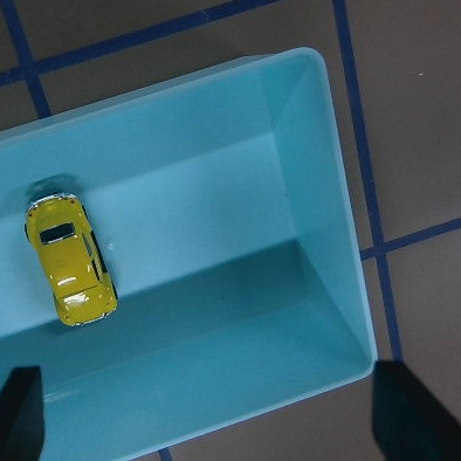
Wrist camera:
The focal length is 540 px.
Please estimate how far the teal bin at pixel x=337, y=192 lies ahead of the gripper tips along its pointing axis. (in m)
Estimated 0.199 m.

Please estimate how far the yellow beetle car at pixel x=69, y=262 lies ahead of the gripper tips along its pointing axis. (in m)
Estimated 0.239 m.

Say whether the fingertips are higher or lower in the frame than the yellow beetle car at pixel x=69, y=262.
The fingertips are lower in the frame.

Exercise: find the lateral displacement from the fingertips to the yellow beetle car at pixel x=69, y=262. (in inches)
Best guess: 3.2 in to the left.

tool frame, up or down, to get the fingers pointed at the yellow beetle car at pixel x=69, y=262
You'd move down.

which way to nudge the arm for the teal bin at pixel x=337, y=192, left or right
The teal bin at pixel x=337, y=192? right.

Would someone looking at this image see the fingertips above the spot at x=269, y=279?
No.

